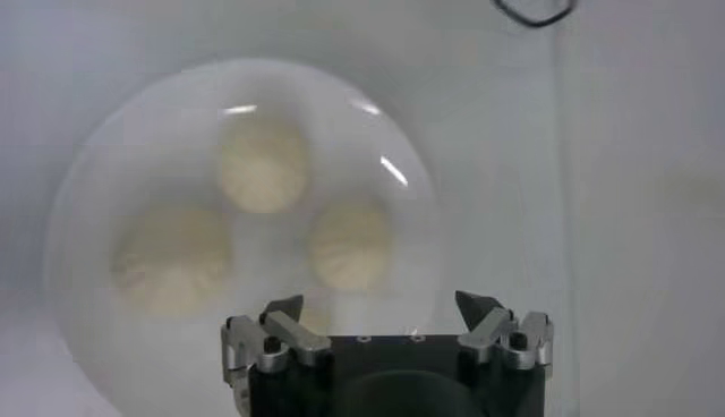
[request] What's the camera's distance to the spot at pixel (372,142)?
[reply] Roughly 38.5 centimeters
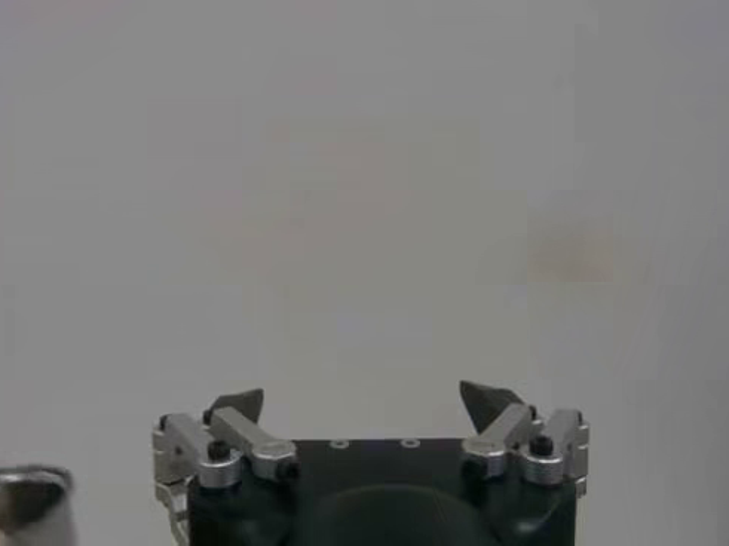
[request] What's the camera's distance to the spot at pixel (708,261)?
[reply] Roughly 48.1 centimeters
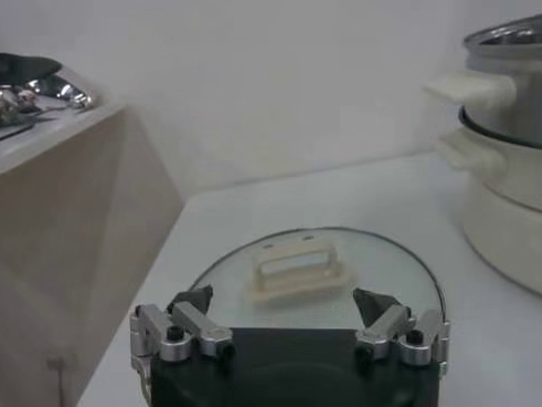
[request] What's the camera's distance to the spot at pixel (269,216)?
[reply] Roughly 58.9 centimeters
